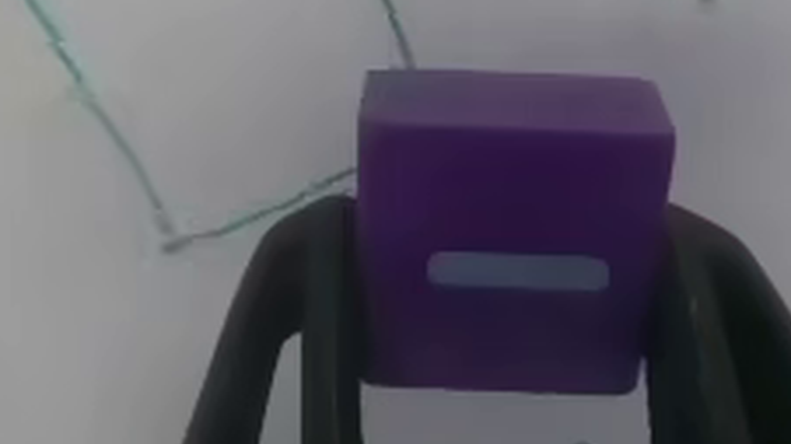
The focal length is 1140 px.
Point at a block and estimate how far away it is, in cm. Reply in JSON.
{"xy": [512, 162], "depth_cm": 10.4}
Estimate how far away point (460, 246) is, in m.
0.108
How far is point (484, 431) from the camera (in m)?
0.188
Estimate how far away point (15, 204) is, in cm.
16.5
